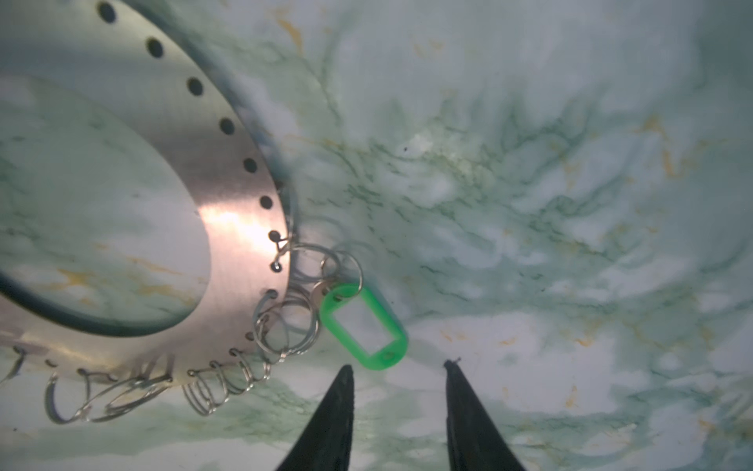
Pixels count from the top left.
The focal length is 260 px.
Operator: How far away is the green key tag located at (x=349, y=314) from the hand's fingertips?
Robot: Distance is 32 millimetres.
